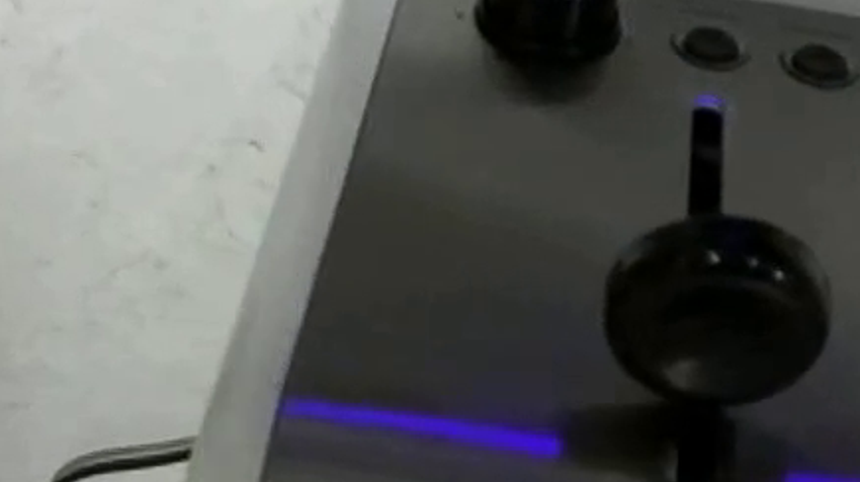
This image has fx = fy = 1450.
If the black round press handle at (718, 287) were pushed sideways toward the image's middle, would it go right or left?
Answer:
left
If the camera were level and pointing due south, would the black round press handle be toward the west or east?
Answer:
west
